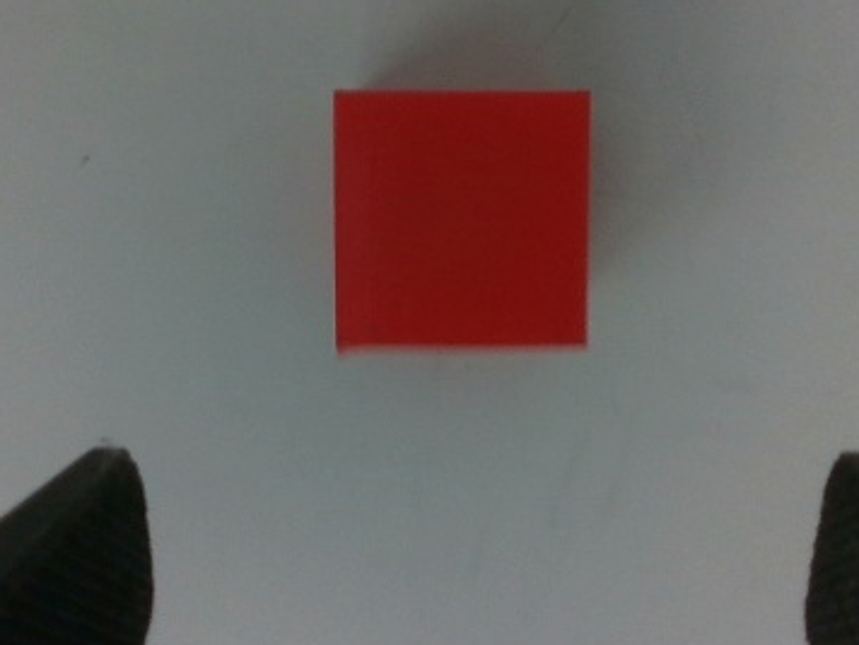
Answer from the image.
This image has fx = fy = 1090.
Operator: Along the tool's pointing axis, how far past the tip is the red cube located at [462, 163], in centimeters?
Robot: 9.8 cm from the fingertips.
